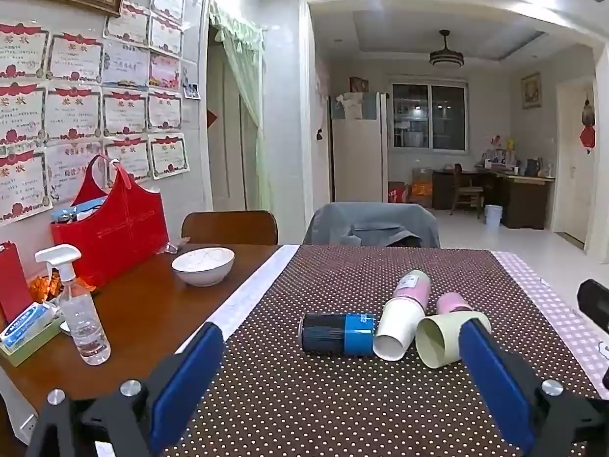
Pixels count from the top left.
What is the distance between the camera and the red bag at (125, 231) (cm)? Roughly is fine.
77 cm.
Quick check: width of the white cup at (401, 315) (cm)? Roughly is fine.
6 cm.
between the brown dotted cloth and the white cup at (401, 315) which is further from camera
The white cup.
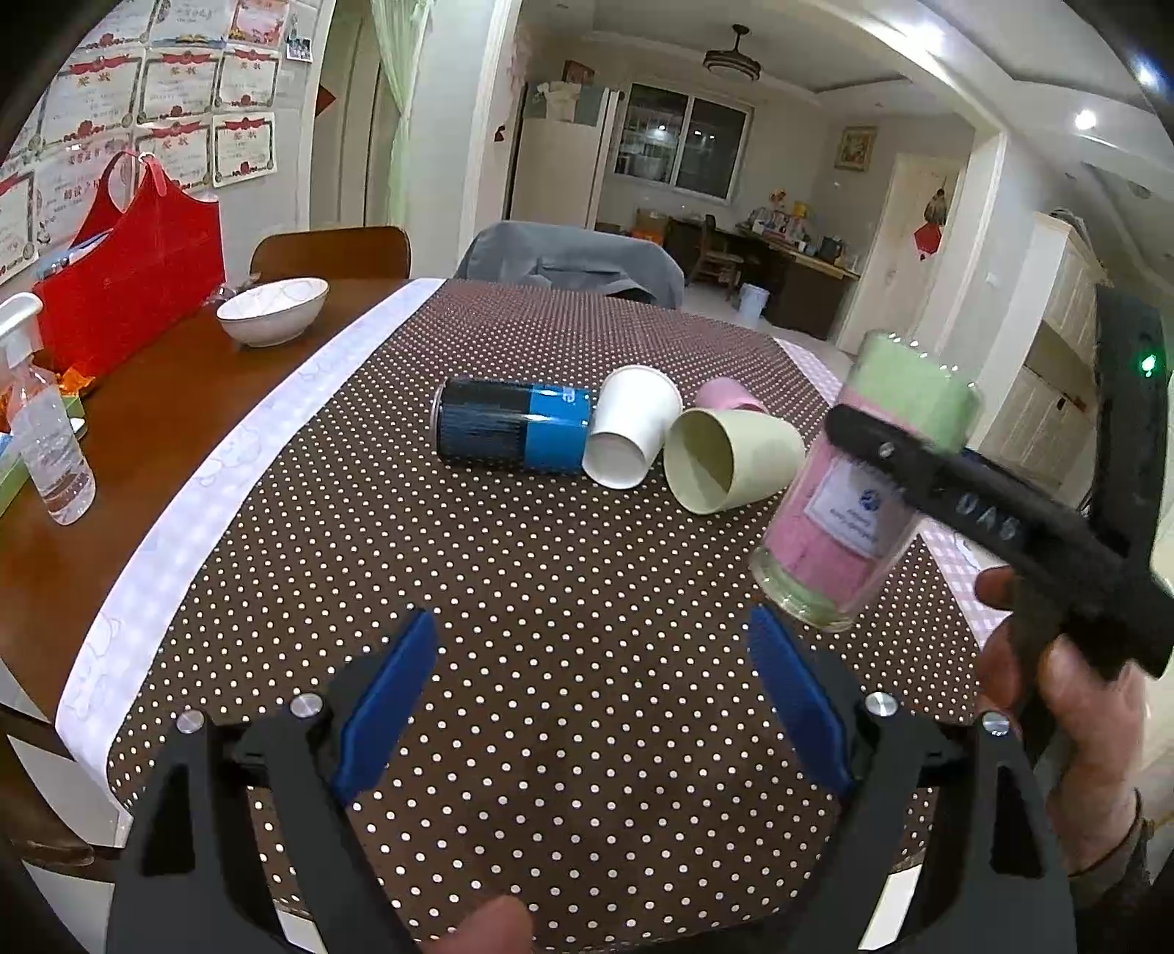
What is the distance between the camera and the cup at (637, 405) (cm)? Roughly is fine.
33 cm.
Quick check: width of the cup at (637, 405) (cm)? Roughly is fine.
6 cm.
